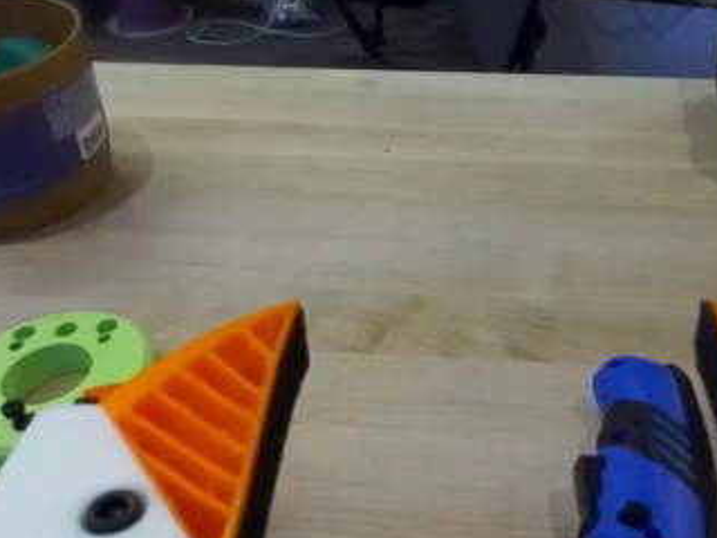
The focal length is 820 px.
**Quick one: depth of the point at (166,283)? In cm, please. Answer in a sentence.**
Relative to the camera, the point at (166,283) sits at a depth of 47.0 centimetres.

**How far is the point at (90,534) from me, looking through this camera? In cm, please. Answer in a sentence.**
The estimated depth of the point at (90,534) from the camera is 12.2 centimetres.

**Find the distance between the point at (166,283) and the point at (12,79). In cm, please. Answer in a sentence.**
Taking depth into account, the point at (166,283) and the point at (12,79) are 12.9 centimetres apart.

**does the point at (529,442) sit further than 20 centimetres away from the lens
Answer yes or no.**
Yes.

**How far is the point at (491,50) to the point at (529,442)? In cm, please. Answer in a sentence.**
Measured point to point, the point at (491,50) and the point at (529,442) are 101.5 centimetres apart.

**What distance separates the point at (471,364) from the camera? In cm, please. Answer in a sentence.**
The point at (471,364) lies at roughly 39.5 centimetres from the camera.

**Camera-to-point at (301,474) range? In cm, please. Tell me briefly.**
The depth of the point at (301,474) is 35.6 centimetres.

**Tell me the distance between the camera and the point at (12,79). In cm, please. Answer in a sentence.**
Measured from the camera, the point at (12,79) is 46.2 centimetres away.

